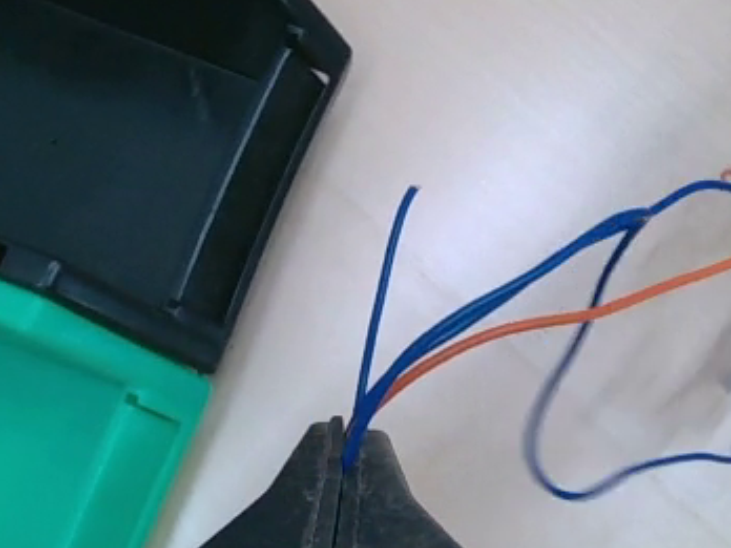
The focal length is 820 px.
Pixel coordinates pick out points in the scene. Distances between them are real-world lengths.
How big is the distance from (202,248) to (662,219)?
0.559 feet

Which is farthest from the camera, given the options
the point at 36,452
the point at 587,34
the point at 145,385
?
the point at 587,34

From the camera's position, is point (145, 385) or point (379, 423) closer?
point (145, 385)

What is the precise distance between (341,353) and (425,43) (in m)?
0.123

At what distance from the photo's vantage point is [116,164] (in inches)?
11.69

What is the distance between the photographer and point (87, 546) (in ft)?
0.739

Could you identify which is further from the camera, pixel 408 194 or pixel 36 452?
pixel 408 194

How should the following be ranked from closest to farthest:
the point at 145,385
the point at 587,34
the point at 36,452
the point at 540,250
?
the point at 145,385
the point at 36,452
the point at 540,250
the point at 587,34

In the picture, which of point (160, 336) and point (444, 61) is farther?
point (444, 61)

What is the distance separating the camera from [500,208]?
0.304 m

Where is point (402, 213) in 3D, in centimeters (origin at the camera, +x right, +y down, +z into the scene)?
(1.3, -2.1, 29.8)

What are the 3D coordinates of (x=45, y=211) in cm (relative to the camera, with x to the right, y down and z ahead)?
(-11.1, -2.2, 29.1)

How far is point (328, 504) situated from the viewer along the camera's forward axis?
0.331 ft

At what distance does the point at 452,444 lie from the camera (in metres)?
0.281

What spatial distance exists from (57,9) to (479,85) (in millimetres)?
158

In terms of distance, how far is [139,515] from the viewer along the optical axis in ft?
0.778

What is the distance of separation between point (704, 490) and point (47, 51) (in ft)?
0.929

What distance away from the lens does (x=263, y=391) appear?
0.282 m

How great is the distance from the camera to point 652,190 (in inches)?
12.18

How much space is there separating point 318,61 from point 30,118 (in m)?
0.108

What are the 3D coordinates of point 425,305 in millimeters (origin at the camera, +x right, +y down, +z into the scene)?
(21, 12, 293)

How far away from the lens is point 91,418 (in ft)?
0.897

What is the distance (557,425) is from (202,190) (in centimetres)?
15.0
